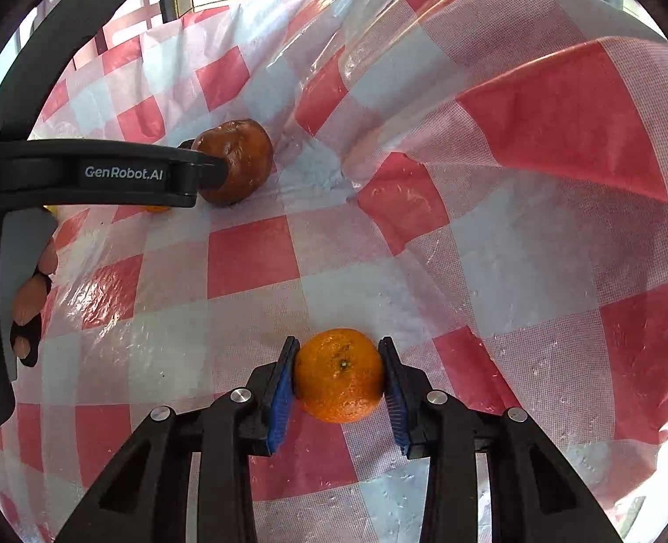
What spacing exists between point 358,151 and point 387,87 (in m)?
0.050

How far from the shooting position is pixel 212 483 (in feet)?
0.138

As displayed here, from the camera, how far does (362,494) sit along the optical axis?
87mm

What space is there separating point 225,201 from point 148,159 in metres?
0.101

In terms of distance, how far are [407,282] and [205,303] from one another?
0.115m

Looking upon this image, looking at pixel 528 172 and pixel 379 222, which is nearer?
pixel 528 172

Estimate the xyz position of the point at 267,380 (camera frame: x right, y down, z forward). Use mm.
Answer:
(-23, 37, 86)

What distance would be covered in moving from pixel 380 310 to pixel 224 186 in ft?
0.417

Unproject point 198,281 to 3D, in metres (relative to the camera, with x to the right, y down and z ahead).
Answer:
(-0.082, 0.006, 0.151)

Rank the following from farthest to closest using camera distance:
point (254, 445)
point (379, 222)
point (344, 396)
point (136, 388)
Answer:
point (379, 222)
point (136, 388)
point (344, 396)
point (254, 445)

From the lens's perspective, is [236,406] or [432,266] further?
[432,266]

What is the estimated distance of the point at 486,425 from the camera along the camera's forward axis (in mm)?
64

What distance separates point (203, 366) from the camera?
121mm

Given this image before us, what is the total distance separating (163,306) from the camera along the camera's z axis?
141mm

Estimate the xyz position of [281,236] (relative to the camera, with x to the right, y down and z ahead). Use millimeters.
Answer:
(-34, -23, 171)

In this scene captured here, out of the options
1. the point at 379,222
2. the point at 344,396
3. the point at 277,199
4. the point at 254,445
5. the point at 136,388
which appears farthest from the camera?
the point at 277,199

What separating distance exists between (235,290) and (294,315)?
3.9cm

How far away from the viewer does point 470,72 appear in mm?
67

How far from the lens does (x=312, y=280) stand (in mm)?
151

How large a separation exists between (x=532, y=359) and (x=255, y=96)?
0.265m

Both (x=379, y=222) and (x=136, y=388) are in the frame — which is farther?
(x=379, y=222)

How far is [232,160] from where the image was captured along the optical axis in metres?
0.164

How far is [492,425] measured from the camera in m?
0.063
